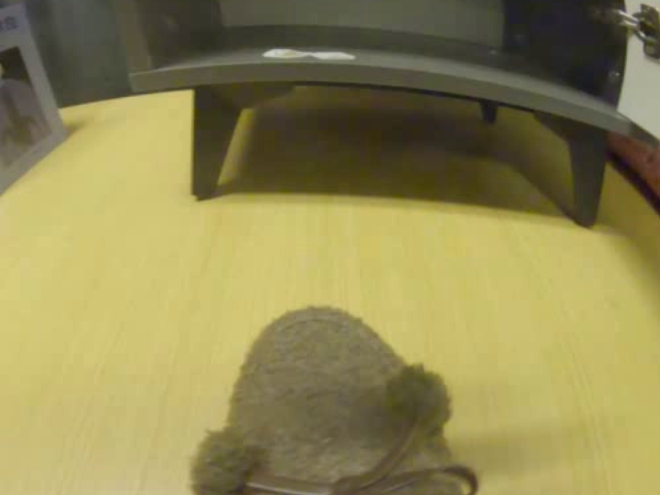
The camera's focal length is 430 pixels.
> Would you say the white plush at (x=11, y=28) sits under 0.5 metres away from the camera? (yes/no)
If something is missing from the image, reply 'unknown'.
unknown
> Which has the larger depth value, the spot at pixel (x=428, y=260) or the spot at pixel (x=202, y=377)?
the spot at pixel (x=428, y=260)
> Any pale wooden table in view? (yes/no)
yes
> What is the true 3D distance from the spot at pixel (x=282, y=285) to the spot at pixel (x=68, y=376)? Give it in m.
0.141 metres
